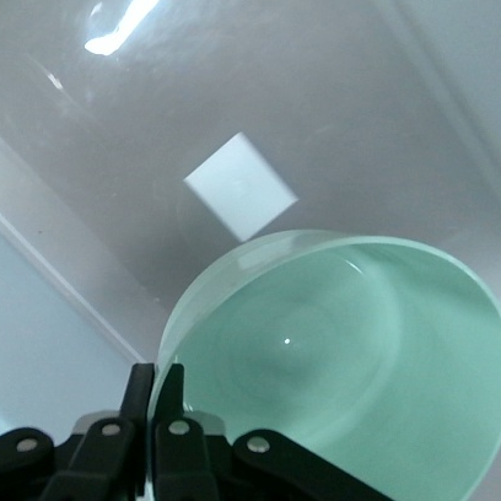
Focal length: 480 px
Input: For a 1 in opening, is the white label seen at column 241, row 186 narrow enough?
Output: no
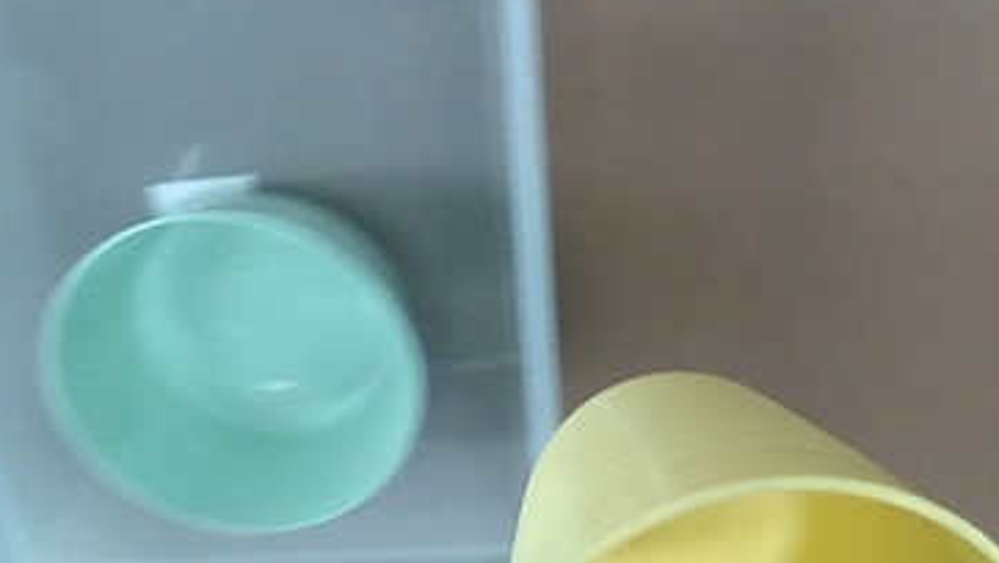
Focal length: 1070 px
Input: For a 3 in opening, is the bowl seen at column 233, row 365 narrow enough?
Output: no
